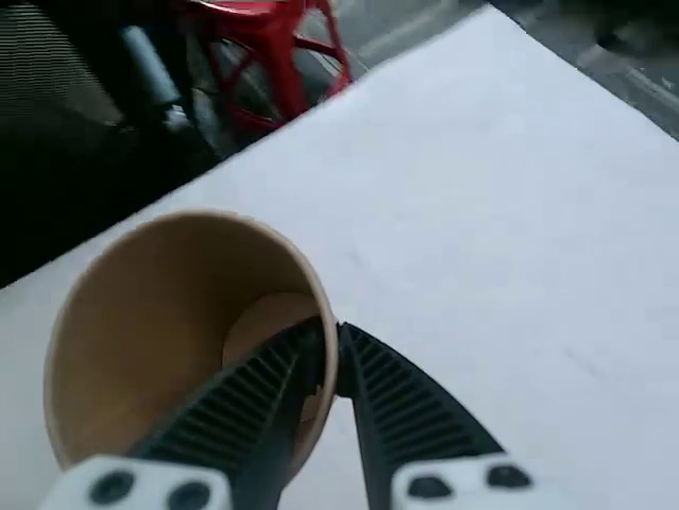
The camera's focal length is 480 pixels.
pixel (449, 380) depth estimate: 37 cm
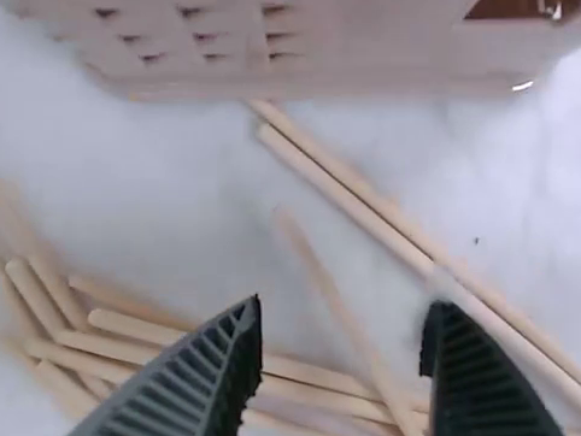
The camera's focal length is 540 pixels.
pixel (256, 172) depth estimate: 18 cm
